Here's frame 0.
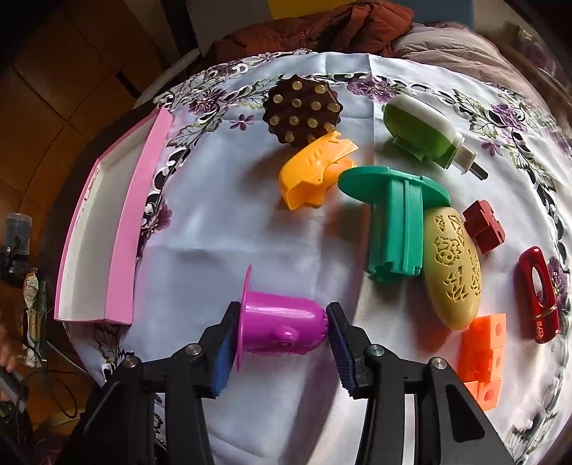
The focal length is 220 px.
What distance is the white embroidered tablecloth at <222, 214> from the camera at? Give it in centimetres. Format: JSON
{"result_cm": 16.7}

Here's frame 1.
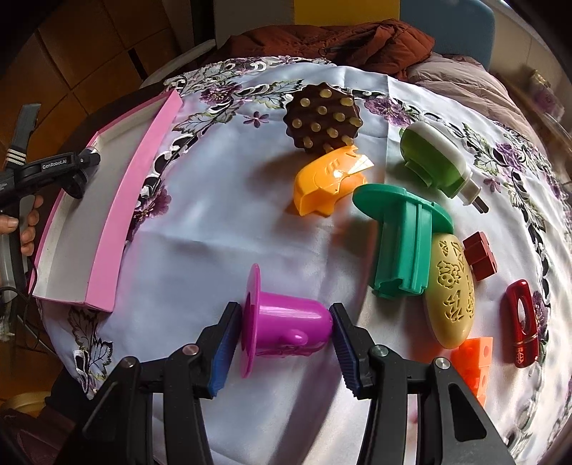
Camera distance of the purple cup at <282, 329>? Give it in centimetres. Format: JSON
{"result_cm": 9.6}

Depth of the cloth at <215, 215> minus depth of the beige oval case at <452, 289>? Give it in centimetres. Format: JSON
{"result_cm": 6.2}

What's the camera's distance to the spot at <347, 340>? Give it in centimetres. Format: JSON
{"result_cm": 8.6}

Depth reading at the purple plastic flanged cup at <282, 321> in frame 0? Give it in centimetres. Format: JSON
{"result_cm": 9.7}

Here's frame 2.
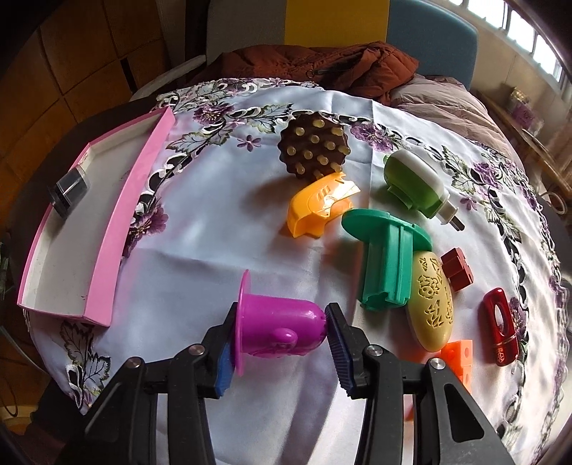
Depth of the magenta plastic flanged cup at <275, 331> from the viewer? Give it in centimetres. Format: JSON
{"result_cm": 9.6}

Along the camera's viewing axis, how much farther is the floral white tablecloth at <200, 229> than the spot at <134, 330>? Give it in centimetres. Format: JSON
{"result_cm": 4.2}

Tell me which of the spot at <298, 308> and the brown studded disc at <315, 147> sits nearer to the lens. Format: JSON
{"result": "spot at <298, 308>"}

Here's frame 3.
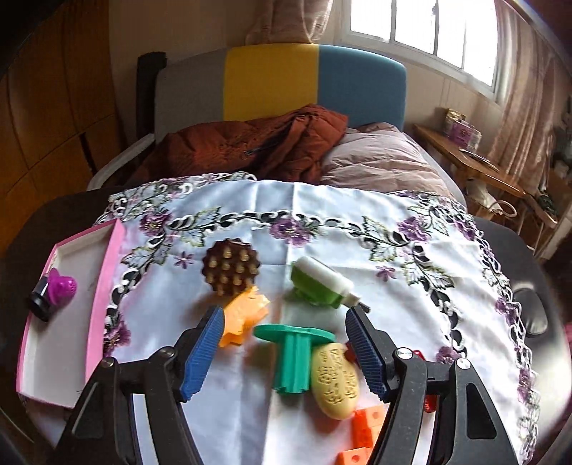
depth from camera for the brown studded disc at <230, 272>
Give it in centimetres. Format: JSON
{"result_cm": 22.2}

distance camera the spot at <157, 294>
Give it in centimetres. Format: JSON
{"result_cm": 23.1}

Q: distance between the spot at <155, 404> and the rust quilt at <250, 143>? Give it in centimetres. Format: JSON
{"result_cm": 64.9}

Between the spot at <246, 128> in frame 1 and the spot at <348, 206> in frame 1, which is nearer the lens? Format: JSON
{"result": "spot at <348, 206> in frame 1"}

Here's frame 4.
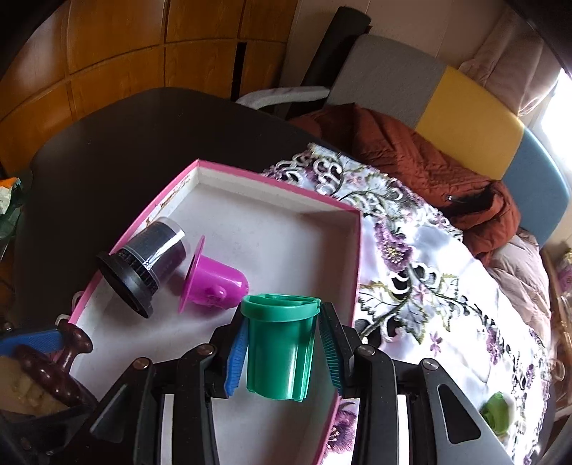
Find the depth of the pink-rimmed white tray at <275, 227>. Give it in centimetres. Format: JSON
{"result_cm": 21.5}

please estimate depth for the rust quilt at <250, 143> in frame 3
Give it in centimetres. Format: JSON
{"result_cm": 58.2}

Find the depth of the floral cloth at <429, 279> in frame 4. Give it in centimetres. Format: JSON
{"result_cm": 21.9}

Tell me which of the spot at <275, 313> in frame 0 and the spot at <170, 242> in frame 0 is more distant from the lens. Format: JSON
{"result": "spot at <170, 242> in frame 0"}

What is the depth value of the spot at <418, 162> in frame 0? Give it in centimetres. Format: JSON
{"result_cm": 14.4}

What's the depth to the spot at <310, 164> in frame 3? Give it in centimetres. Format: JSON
{"result_cm": 56.0}

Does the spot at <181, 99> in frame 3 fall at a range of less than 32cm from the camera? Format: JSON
{"result": false}

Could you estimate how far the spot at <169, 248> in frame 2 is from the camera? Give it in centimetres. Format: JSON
{"result_cm": 16.1}

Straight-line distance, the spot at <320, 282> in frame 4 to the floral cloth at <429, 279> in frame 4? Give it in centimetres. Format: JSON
{"result_cm": 14.4}

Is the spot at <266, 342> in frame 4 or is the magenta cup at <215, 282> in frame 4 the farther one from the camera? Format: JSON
{"result": "magenta cup at <215, 282> in frame 4"}

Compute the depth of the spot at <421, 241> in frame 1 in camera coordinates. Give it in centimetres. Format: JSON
{"result_cm": 10.3}

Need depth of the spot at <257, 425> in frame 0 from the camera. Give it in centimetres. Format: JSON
{"result_cm": 10.5}

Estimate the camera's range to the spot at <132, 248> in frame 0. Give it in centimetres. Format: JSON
{"result_cm": 17.1}

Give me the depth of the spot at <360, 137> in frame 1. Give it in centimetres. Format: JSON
{"result_cm": 18.1}

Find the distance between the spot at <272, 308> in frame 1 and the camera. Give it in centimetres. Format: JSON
{"result_cm": 9.9}

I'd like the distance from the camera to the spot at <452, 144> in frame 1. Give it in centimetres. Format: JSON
{"result_cm": 11.4}

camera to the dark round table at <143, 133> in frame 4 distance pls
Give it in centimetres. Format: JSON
{"result_cm": 30.2}

